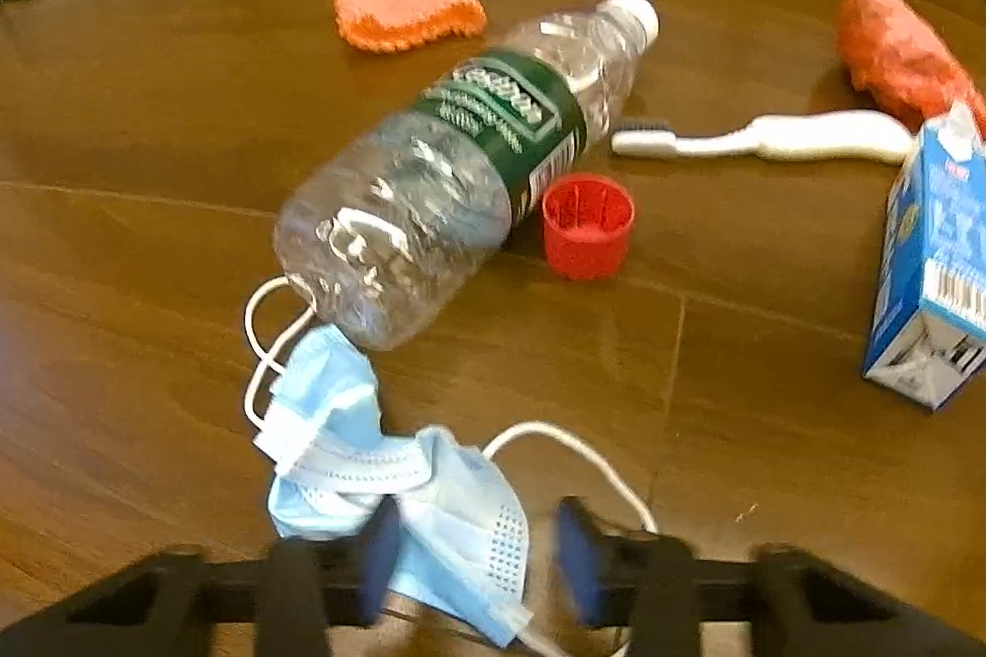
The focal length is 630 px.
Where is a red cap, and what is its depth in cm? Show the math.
Location: (588, 212)
Endpoints: (588, 172), (588, 279)
Span in the image = 279 − 172 = 107 px
Real span ≈ 4.2 cm
Distance = focal length × real span / span in the image = 630 × 4.2 / 107 = 24.7 cm
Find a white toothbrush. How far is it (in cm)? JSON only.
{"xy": [854, 132], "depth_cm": 27.2}
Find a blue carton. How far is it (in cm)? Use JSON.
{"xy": [937, 303], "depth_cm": 17.0}
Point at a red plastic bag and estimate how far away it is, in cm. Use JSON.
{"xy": [896, 57], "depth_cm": 26.5}
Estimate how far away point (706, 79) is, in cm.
31.6
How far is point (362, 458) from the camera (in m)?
0.190
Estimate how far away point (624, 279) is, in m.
0.244
